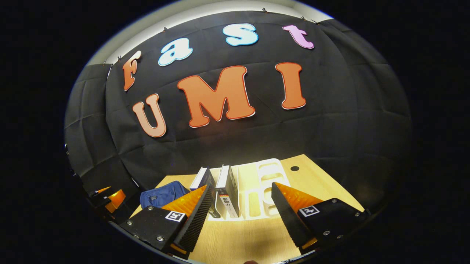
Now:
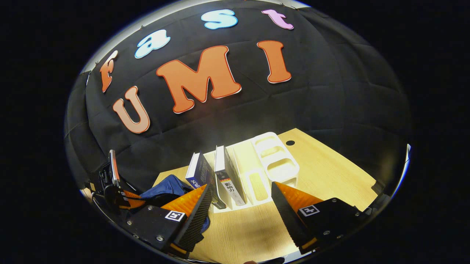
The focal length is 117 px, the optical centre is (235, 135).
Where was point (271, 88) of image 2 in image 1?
[284, 114]
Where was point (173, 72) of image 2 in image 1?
[193, 87]
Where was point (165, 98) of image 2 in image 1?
[183, 110]
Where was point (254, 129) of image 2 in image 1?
[262, 152]
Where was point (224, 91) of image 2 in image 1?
[238, 113]
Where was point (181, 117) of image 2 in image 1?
[195, 131]
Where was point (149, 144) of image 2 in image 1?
[162, 149]
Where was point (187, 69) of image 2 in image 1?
[206, 87]
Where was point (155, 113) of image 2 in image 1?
[172, 123]
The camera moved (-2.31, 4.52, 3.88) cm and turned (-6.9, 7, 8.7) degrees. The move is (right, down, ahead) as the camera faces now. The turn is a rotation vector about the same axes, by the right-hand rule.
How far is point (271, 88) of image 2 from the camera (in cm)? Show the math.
Match in image 1: (284, 114)
Lens distortion: too large to triangulate
Estimated depth ≈ 55.5 cm
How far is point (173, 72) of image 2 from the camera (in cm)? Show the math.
Match in image 1: (193, 87)
Lens distortion: too large to triangulate
Estimated depth ≈ 41.4 cm
